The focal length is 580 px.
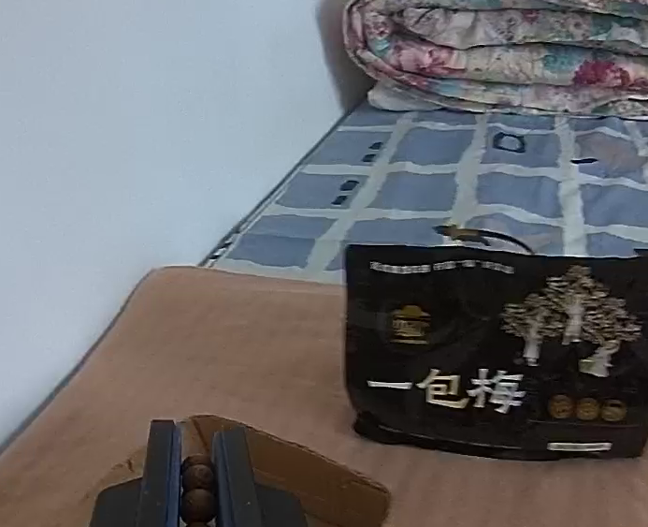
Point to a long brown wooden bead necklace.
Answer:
[200, 504]

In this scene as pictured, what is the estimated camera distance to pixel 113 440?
45.1 cm

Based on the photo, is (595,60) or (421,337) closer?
(421,337)

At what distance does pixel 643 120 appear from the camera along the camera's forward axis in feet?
3.069

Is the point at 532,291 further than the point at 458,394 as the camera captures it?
No

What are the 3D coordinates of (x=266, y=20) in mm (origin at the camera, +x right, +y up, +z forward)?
(-77, 387, 861)

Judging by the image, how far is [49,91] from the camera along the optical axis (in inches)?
19.16

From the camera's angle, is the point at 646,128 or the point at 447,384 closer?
the point at 447,384

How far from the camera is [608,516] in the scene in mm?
338

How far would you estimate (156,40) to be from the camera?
2.047ft

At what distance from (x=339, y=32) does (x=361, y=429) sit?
0.932 meters

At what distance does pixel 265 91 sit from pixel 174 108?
0.236 m

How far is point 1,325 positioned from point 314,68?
763mm

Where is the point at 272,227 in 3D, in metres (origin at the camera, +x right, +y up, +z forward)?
(-0.069, 0.048, 0.777)

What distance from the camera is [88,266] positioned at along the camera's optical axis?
0.558 metres

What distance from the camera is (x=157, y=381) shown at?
1.681 ft

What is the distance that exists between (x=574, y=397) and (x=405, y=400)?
4.83 inches

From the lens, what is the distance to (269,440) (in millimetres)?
359
